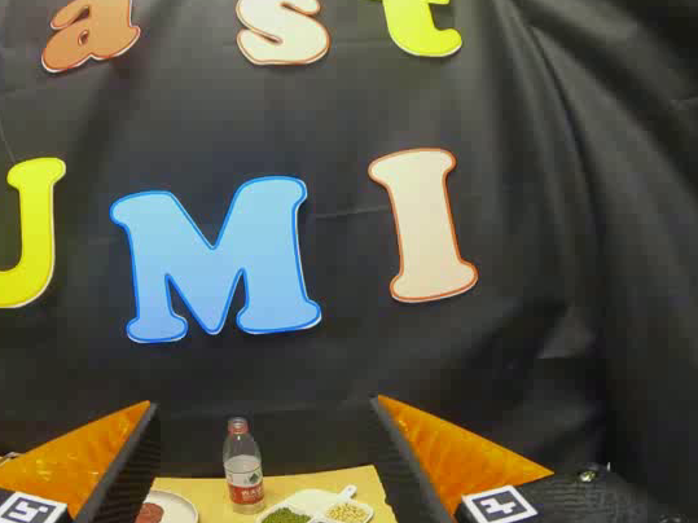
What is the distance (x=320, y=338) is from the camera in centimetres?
72.3

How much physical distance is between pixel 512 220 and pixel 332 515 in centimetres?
68.0

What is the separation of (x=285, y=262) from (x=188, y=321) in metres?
0.208

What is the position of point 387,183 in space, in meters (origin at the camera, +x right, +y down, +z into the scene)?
(0.073, -0.157, 0.734)

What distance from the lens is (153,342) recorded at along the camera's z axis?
0.659 meters

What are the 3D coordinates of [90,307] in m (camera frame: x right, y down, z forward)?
(-0.452, 0.102, 0.628)

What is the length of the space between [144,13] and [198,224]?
0.540 meters

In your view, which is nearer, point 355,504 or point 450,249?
point 355,504

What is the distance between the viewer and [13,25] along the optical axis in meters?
0.564

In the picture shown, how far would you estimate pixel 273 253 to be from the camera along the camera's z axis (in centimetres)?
70.2

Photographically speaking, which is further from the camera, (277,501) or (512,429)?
(512,429)

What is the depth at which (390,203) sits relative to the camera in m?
0.742

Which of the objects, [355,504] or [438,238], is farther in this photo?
[438,238]

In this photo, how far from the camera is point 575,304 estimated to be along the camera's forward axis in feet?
2.528

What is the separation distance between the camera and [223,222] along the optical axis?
0.684 m

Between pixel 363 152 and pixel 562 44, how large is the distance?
607 millimetres

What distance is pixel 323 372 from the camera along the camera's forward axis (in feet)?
2.381

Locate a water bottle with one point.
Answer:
(241, 465)
